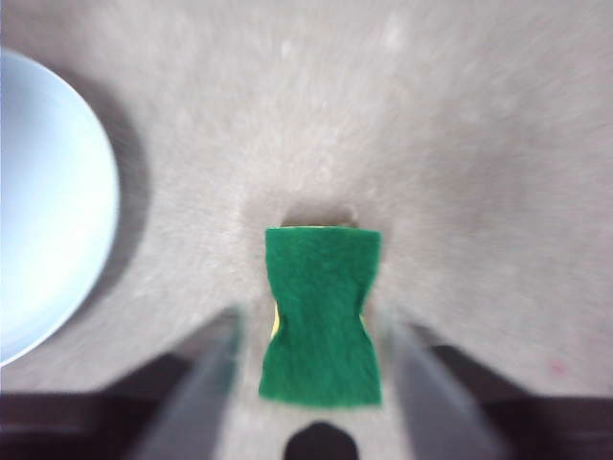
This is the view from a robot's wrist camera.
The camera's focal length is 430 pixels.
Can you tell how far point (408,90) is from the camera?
29.4 centimeters
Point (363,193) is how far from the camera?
28.1 centimeters
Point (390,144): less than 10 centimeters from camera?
nope
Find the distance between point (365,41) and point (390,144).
7.5 centimeters
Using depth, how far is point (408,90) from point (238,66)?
11.6 centimeters
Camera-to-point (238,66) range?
29.2 centimeters
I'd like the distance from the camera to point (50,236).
26.4 centimeters
